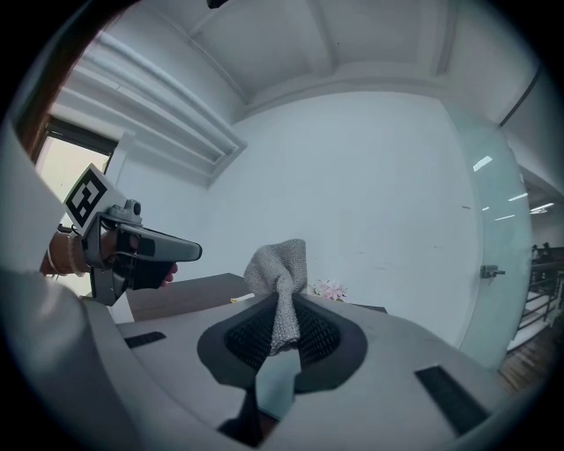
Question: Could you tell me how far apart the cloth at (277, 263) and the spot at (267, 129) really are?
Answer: Approximately 157.6 cm.

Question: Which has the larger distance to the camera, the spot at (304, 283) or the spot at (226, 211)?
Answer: I'd go with the spot at (226, 211).

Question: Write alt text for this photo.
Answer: A gripper pinches a grey cloth in a white-walled room.

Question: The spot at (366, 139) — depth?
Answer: That's 82.5 cm.

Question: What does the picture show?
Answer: A fisheye view from a gripper holding a grey cloth in a white room, with a hand holding another gripper-like device with a black-and-white marker on the left and a glass door on the right.

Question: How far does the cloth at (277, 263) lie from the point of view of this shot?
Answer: It's 12.8 cm away.

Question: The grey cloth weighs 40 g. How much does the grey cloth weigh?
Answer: 40 g

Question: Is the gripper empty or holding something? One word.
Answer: Holding

